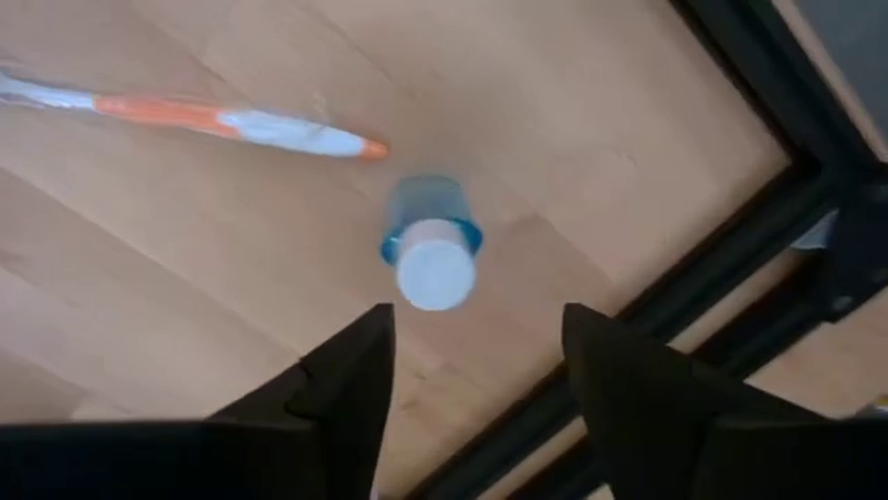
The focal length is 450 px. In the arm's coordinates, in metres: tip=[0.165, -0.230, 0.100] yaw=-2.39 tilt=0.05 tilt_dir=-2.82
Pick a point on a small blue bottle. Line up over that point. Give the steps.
Small blue bottle: at (433, 240)
Going straight down, the gripper lands at: (474, 281)
Error right in the picture ≈ -0.012 m
Error up in the picture ≈ 0.012 m
Picture right, in the arm's axes = (cos(yaw), sin(yaw)) = (cos(-2.39), sin(-2.39)) = (-0.731, -0.683)
Picture up, in the arm's axes = (-sin(yaw), cos(yaw)) = (0.683, -0.731)
Move = error right · picture right + error up · picture up = -0.012 · (-0.731, -0.683) + 0.012 · (0.683, -0.731) = (0.017, -0.001) m
New position = tip + move = (0.165, -0.230) + (0.017, -0.001) = (0.182, -0.231) m
Distance to move = √(0.017² + (-0.001)²) = 0.017 m
Lined up already (within 0.02 m)? 0.017 < 0.02, so yes
